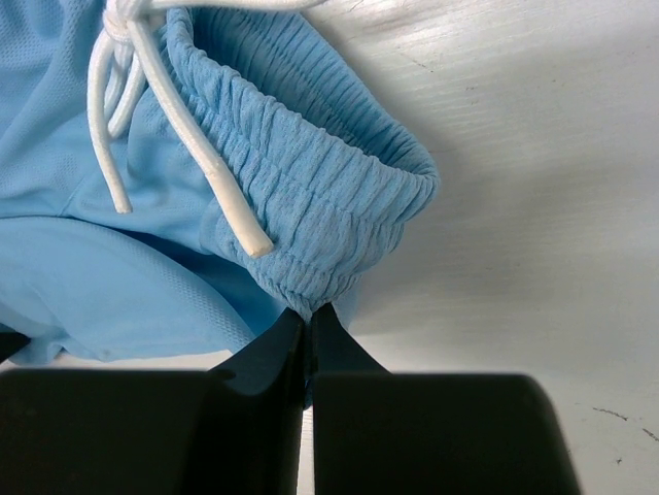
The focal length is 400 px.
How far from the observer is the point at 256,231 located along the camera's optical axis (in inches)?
5.02

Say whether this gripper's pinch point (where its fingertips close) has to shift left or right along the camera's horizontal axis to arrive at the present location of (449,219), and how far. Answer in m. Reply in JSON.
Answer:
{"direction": "right", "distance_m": 0.058}

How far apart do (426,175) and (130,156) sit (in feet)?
0.41

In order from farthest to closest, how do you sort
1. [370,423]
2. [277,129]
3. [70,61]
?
[70,61] → [277,129] → [370,423]

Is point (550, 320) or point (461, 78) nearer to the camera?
point (461, 78)

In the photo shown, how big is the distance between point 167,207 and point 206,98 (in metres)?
0.07

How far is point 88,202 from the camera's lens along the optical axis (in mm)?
200

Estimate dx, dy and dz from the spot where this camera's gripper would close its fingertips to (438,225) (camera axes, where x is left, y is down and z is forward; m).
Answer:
(-0.054, -0.029, 0.029)

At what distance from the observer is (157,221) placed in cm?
19.1

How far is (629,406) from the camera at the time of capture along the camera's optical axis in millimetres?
192

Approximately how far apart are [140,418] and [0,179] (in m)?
0.24

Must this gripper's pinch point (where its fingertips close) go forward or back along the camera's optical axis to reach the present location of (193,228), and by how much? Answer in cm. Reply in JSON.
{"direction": "forward", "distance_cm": 3.8}

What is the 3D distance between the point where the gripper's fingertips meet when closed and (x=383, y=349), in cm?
9.5

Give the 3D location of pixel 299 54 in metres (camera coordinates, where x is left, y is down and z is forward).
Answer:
(0.011, -0.073, 0.147)

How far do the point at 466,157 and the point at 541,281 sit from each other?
0.213 feet

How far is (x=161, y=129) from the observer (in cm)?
15.7

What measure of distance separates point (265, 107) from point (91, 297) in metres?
0.17

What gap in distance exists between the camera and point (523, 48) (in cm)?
13.4

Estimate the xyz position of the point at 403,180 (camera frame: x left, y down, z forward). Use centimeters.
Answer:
(-2.2, -2.2, 12.2)

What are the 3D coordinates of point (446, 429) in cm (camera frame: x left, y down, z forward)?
(-0.9, 1.3, 3.1)

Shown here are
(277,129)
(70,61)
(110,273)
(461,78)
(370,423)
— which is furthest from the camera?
(110,273)

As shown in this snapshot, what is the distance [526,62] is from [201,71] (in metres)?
0.11

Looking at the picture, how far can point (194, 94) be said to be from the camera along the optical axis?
5.20 inches

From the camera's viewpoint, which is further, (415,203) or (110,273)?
(110,273)

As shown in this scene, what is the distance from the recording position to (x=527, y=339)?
193 millimetres

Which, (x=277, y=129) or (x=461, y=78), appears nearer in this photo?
(x=277, y=129)

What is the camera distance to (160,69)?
0.14m
